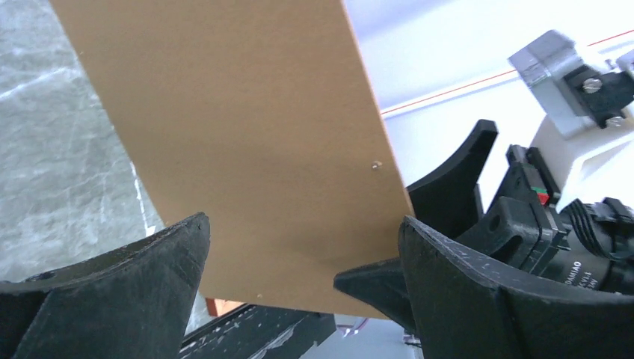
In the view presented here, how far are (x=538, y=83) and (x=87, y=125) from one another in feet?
1.261

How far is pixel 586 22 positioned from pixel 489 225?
703 millimetres

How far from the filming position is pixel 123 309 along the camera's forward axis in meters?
0.083

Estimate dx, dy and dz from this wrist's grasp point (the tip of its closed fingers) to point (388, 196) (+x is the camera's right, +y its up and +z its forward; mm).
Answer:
(46, 9, 31)

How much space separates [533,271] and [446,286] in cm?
8.2

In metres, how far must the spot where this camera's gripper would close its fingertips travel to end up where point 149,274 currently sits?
0.070

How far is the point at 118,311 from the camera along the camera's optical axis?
0.264 ft

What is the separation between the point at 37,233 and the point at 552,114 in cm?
38.7

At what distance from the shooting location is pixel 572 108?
139 mm

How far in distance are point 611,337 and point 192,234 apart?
12.2cm

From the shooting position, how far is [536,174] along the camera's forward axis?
0.526 feet

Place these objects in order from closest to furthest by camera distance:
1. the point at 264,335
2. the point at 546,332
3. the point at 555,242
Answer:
1. the point at 546,332
2. the point at 555,242
3. the point at 264,335

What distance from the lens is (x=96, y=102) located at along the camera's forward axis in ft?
1.119

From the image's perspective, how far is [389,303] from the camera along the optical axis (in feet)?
0.645

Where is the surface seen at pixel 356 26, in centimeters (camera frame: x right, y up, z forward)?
(10.9, 42.1, 87.3)

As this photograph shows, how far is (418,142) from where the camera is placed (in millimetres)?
812

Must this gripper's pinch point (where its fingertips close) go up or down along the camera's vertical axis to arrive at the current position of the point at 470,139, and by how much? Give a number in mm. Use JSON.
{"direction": "up", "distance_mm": 45}

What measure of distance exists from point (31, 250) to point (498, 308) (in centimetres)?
35.6

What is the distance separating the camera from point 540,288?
0.067m

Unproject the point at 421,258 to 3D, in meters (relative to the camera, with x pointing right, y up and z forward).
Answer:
(0.038, -0.027, 0.115)

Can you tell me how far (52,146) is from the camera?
302 millimetres

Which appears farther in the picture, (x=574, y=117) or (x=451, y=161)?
(x=451, y=161)

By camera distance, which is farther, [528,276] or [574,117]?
[574,117]

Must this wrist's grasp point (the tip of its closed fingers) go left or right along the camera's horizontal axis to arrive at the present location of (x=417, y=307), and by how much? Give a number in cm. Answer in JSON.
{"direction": "right", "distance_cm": 4.4}

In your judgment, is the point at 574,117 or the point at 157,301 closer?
the point at 157,301

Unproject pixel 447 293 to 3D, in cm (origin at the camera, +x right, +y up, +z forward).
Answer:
(3.8, -3.2, 9.3)

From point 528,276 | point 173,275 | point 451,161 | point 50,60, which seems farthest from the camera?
point 50,60
